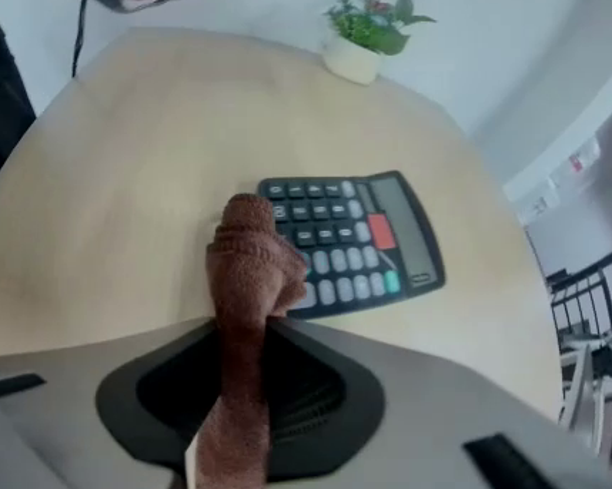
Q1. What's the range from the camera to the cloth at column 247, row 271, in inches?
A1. 3.8

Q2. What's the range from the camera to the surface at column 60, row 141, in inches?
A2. 4.1

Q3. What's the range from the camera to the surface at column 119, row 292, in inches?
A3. 4.1

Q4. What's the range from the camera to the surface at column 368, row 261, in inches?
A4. 6.6

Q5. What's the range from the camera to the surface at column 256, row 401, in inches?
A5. 3.6

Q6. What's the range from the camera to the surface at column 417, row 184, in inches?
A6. 12.1

